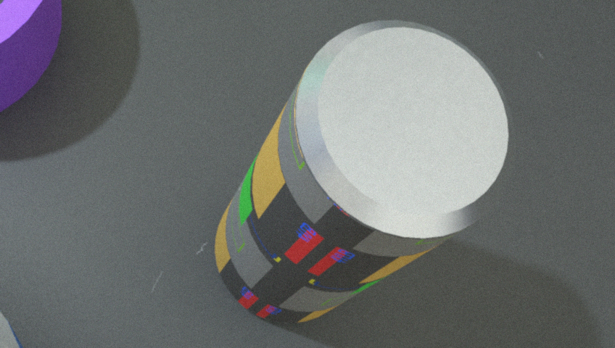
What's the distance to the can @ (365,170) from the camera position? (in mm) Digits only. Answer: 180
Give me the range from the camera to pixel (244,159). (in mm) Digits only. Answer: 317
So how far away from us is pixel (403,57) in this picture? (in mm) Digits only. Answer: 191
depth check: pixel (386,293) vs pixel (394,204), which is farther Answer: pixel (386,293)
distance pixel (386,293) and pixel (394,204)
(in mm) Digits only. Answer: 142
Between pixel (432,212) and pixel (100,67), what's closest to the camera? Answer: pixel (432,212)
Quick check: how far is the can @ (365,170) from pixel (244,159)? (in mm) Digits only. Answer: 143
